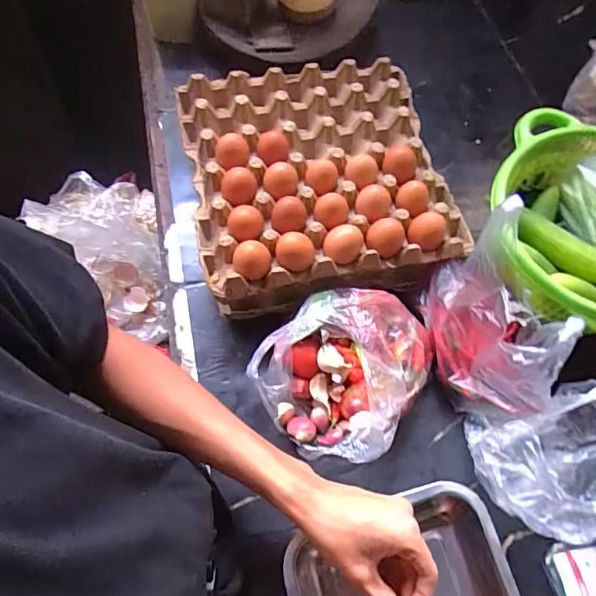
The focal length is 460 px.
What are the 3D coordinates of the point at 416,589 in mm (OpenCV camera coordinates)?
(95, 234, 370)

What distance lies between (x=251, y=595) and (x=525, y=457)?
29.5cm

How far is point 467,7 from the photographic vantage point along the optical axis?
86.6 cm

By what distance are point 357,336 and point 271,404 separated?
0.408ft

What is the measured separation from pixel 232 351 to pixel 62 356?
23.2 cm

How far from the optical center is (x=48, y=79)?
0.839 m

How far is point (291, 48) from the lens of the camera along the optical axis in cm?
70.3

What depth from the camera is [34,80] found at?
2.768ft

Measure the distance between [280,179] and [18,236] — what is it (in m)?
0.283

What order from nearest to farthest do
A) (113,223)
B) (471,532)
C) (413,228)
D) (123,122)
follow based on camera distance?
(471,532), (413,228), (113,223), (123,122)

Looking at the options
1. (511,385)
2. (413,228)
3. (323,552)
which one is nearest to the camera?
(323,552)

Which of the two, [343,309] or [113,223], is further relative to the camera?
[113,223]

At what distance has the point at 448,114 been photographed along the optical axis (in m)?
0.700

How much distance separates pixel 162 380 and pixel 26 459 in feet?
0.568

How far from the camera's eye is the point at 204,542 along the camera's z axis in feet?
1.181

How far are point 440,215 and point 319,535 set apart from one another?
0.349m

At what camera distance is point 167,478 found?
1.148ft

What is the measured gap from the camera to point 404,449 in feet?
1.691

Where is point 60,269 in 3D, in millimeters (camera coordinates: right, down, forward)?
(-191, -23, 375)

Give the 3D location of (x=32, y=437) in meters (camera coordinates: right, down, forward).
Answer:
(-0.133, 0.070, 0.234)

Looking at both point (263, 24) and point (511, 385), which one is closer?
point (511, 385)

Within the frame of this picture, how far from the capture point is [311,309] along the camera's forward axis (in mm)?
491

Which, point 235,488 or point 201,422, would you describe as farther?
point 235,488
